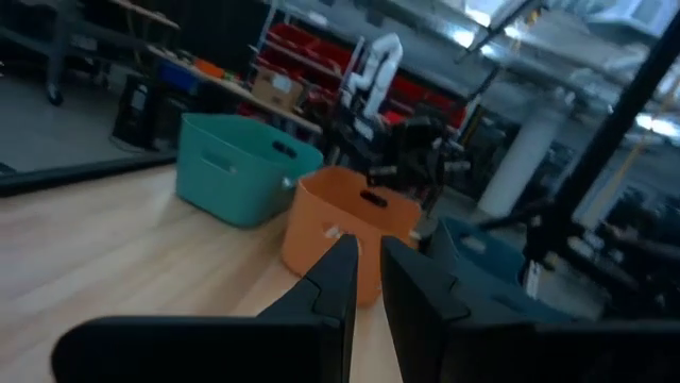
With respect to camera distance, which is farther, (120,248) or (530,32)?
(530,32)

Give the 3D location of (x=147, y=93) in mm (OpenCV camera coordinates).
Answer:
(-1569, -816, 2745)

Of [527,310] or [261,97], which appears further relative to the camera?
[261,97]

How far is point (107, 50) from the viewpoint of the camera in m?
3.449

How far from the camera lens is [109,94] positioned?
12.268 feet

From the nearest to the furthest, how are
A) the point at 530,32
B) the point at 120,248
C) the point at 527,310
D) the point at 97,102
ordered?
the point at 120,248 < the point at 527,310 < the point at 97,102 < the point at 530,32

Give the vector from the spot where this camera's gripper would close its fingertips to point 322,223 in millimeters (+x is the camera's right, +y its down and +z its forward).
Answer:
(-36, 18, 334)

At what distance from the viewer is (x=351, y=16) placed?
4.206 m

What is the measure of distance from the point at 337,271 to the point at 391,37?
2.617 meters

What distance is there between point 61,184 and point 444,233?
0.564 meters

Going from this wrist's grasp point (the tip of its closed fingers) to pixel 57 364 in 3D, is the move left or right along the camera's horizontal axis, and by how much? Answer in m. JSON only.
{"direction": "left", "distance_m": 0.039}

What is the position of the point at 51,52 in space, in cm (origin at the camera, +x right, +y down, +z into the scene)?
(-243.2, -118.7, 284.8)

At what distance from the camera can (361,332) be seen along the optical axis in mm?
425

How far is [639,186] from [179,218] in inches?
216.09

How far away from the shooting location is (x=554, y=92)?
4.511 meters

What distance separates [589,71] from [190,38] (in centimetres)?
451.9

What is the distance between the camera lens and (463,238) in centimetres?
72.4

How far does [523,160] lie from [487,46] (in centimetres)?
163.0

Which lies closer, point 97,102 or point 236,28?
point 97,102

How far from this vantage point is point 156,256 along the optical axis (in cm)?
38.7

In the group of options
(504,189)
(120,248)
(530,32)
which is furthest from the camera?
(504,189)

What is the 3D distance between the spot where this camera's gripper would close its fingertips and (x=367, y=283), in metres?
0.354

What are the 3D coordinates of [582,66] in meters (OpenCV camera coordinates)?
(2.736, -1.457, 3.871)

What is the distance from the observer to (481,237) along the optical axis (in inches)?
28.09

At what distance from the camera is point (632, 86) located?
2.028 feet

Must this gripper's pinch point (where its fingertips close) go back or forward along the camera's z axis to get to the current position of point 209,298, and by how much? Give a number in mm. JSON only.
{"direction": "forward", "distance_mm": 254}

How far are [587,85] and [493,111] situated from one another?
1059 millimetres
